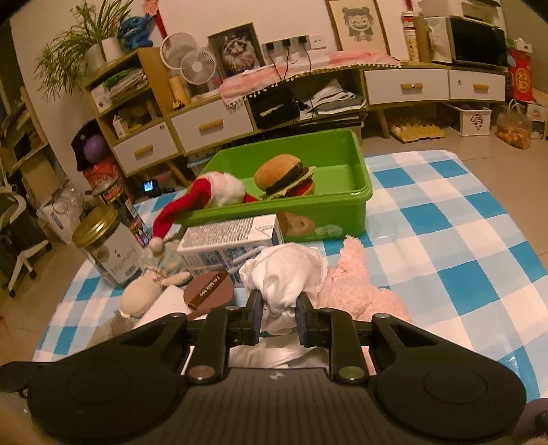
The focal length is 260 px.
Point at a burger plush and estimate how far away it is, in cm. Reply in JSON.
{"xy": [282, 176], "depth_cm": 31.1}
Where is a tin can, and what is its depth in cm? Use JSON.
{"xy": [101, 237], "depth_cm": 28.5}
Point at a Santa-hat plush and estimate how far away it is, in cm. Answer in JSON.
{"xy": [214, 189], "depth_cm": 30.7}
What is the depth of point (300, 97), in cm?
108.2
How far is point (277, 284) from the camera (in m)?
0.14
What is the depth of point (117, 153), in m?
1.13
